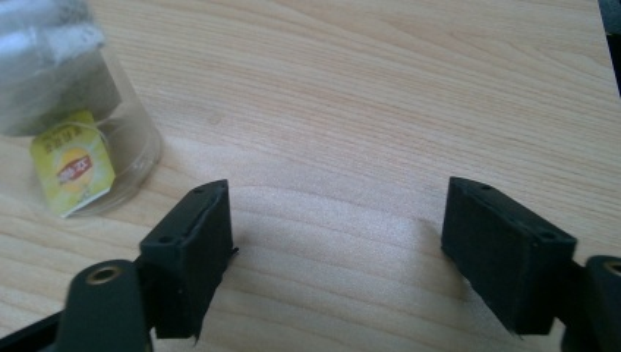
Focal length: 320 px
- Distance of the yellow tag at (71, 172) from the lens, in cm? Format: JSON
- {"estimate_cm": 10}
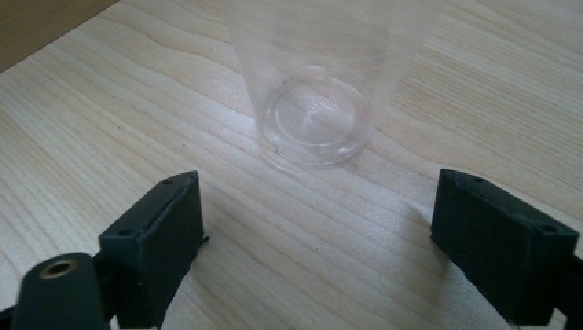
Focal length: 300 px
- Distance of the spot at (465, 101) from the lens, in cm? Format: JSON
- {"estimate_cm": 13}
